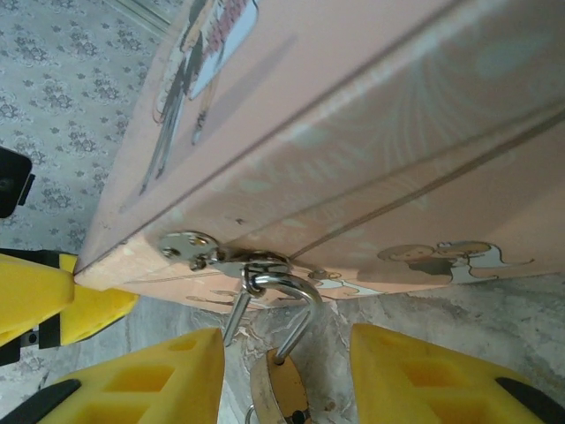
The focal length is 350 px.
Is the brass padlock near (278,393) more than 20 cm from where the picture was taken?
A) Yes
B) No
B
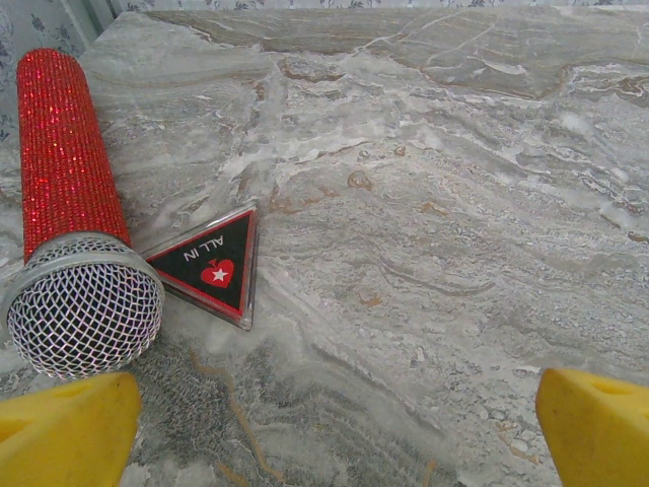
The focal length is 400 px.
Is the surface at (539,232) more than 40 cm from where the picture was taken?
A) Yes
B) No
B
